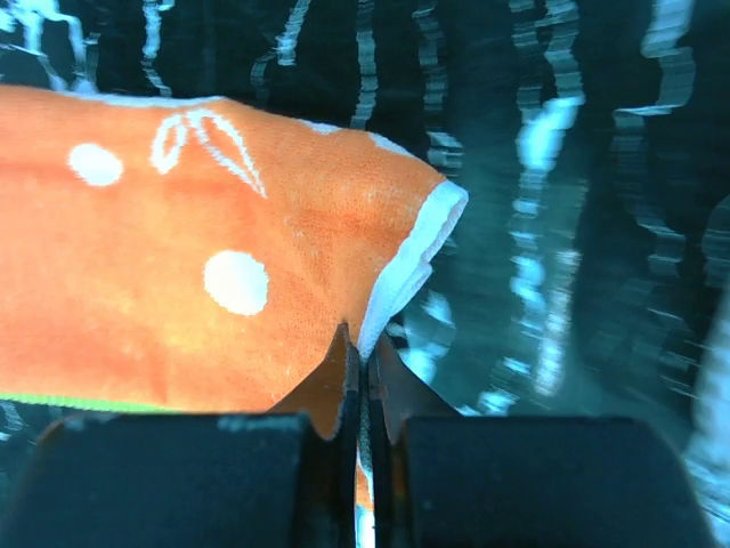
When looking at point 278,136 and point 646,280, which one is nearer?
point 278,136

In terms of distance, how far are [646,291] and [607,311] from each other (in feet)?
0.057

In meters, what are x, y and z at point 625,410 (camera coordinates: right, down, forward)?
(0.119, 0.061, 0.206)

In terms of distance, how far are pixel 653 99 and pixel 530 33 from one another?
0.171ft

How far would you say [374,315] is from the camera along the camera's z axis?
0.126 metres

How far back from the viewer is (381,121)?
0.168m

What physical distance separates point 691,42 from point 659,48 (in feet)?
0.035

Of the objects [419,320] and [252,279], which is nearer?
[252,279]

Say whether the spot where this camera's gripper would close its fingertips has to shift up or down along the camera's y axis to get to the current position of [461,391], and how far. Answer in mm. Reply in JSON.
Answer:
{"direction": "down", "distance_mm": 32}

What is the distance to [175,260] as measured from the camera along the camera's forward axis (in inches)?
6.45

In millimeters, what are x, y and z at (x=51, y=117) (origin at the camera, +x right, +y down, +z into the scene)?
(-108, -55, 150)

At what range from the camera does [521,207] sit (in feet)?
0.581

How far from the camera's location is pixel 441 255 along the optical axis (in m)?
0.184

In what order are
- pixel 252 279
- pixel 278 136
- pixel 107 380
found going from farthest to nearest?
1. pixel 107 380
2. pixel 252 279
3. pixel 278 136

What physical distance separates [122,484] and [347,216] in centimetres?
10.9

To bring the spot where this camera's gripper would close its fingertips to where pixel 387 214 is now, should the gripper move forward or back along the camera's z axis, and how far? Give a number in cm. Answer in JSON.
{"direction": "back", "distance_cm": 2.1}

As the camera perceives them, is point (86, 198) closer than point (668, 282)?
Yes

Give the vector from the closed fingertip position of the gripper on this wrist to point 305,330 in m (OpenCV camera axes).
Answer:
(-0.021, -0.001, 0.010)

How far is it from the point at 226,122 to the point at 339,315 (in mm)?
72

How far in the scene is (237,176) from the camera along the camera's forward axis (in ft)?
0.486

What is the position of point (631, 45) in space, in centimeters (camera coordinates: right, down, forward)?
(9.3, -8.3, 15.7)

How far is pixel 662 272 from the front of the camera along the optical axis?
0.184 m

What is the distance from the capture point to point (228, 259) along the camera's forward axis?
0.161m

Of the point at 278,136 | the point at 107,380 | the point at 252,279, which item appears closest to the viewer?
the point at 278,136

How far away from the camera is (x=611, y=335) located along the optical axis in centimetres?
19.4

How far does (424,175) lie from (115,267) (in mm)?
121

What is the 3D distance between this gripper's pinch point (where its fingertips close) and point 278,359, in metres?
0.038
